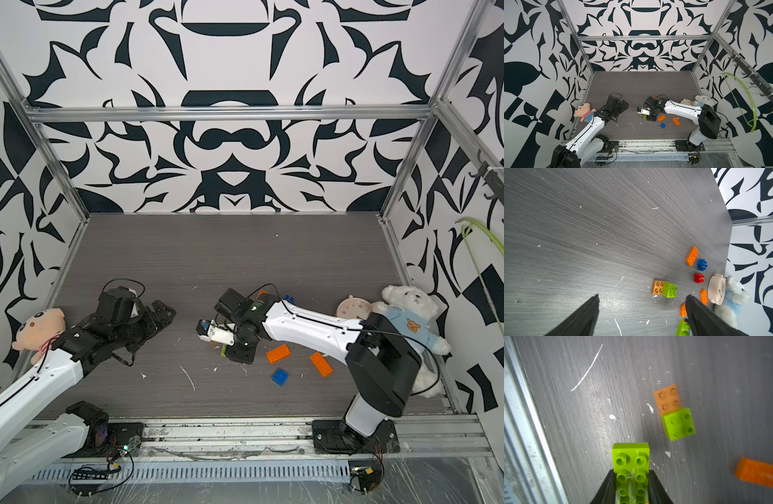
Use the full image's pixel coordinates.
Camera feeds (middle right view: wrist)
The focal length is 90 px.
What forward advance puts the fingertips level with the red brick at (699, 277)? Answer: It's 8.2 in.
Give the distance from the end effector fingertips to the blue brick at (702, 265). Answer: The blue brick at (702, 265) is 14.3 in away.
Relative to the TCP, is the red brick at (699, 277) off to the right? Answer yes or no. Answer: yes
